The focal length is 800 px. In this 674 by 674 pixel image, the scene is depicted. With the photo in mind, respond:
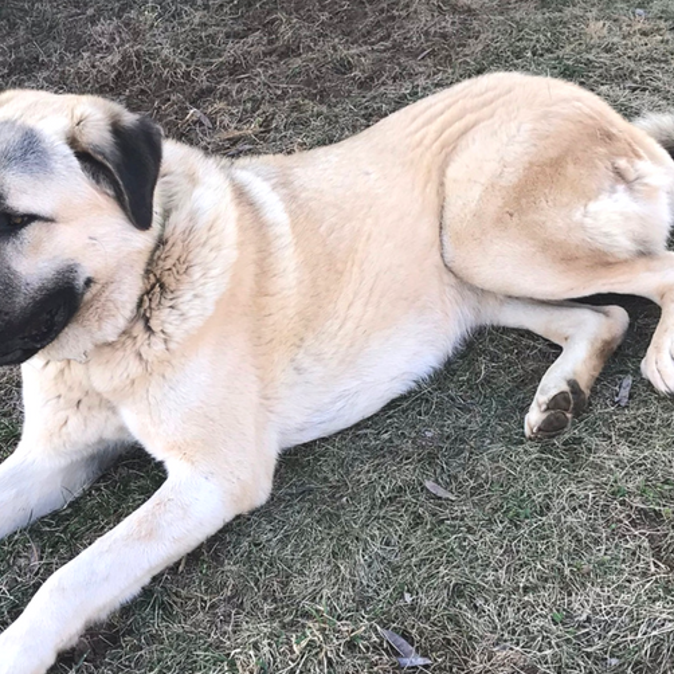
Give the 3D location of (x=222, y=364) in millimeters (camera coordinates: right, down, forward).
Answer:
(-403, 97, 2771)

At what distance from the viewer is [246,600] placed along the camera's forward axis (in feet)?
8.26

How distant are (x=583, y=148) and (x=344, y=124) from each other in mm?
1771

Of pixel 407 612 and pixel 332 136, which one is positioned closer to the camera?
pixel 407 612

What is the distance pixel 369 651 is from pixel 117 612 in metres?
0.80

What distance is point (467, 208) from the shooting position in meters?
3.33

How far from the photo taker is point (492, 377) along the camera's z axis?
333 cm

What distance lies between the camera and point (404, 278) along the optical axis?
330cm

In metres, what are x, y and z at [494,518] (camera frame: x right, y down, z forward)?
(0.52, 0.60, 2.71)

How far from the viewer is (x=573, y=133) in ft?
10.8

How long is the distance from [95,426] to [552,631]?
160cm

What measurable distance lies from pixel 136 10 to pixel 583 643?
5.01 metres

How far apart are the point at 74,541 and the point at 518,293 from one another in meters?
1.98

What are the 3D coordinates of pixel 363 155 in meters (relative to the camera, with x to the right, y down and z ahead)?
(0.11, -0.78, 3.48)

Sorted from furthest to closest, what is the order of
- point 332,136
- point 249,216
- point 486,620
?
point 332,136, point 249,216, point 486,620

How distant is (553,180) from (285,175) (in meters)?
1.08

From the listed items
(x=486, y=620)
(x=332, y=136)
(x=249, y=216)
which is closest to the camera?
(x=486, y=620)

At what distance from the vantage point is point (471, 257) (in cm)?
333

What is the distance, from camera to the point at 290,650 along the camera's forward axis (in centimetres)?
234

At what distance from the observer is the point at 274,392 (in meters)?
2.96

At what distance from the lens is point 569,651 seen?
2.27m

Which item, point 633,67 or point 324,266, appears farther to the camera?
point 633,67
